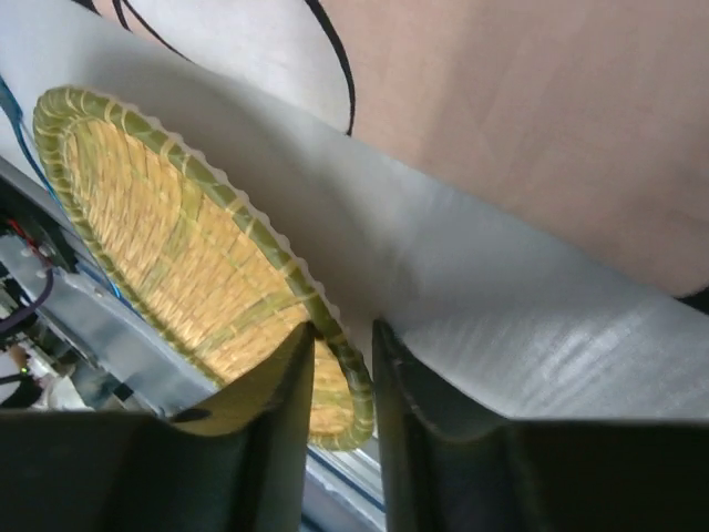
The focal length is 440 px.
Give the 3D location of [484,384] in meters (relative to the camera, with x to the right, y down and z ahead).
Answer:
(0.039, 0.034, 0.131)

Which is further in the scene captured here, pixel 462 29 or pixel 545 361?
pixel 545 361

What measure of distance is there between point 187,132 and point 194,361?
0.146m

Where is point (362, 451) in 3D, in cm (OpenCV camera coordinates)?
(0.5, 10.3, 24.5)

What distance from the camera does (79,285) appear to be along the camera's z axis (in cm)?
40.1

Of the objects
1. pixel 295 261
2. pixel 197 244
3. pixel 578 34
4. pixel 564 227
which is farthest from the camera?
pixel 197 244

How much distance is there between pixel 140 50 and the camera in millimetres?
126

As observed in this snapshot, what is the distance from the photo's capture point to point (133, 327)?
1.288ft

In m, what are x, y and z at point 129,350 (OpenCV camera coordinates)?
(-0.274, 0.098, 0.523)

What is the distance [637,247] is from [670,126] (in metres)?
0.022

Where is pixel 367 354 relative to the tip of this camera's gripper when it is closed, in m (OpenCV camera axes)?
(0.008, 0.011, 0.011)

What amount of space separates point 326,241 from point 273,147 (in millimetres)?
31

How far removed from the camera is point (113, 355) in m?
0.643

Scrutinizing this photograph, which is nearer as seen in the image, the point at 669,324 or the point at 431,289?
the point at 669,324

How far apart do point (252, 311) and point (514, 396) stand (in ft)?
0.323

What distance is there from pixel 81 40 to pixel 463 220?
14.0 centimetres

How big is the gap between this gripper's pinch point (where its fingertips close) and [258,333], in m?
0.045

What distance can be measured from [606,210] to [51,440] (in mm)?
81

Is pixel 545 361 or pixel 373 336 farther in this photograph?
pixel 373 336

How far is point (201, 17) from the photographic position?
101mm

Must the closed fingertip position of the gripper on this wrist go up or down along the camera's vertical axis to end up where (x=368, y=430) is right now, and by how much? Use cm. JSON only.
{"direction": "down", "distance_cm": 3.8}

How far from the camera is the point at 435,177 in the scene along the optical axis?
0.091 m

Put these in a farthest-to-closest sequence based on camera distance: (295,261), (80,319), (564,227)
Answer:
1. (80,319)
2. (295,261)
3. (564,227)

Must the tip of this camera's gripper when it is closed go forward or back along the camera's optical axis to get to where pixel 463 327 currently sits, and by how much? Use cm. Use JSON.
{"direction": "back", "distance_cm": 3.0}

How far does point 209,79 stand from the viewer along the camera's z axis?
11.6 cm

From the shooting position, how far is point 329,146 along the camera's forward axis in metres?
0.105

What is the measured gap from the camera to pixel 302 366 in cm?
10.8
